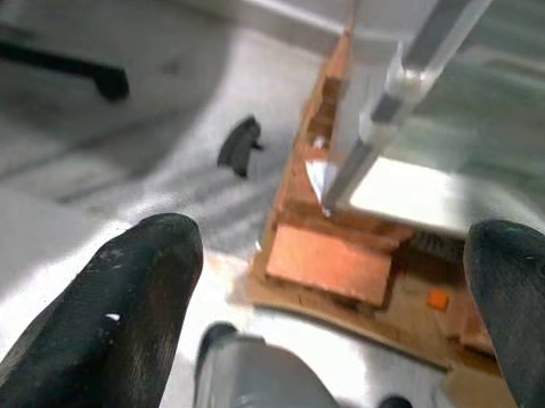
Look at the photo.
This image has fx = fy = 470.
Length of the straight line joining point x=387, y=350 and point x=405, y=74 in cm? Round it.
About 58 centimetres
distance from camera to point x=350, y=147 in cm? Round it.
About 49 centimetres
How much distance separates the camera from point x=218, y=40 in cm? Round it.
About 96 centimetres
